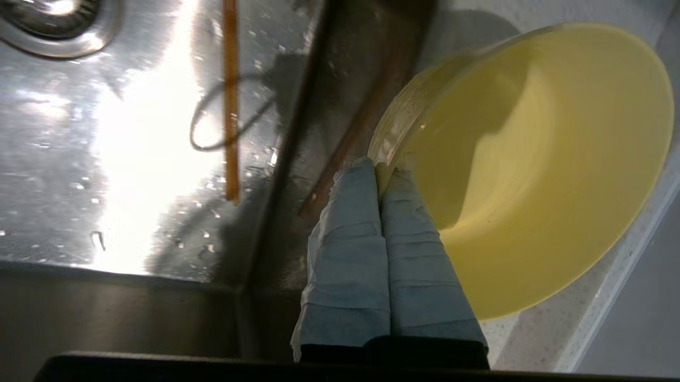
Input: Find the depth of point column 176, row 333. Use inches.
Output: 14.5
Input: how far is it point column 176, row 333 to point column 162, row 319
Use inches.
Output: 0.9
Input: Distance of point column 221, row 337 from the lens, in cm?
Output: 38.1
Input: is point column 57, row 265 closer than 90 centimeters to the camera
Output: yep
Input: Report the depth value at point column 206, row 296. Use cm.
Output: 41.5
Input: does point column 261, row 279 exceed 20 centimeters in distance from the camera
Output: yep
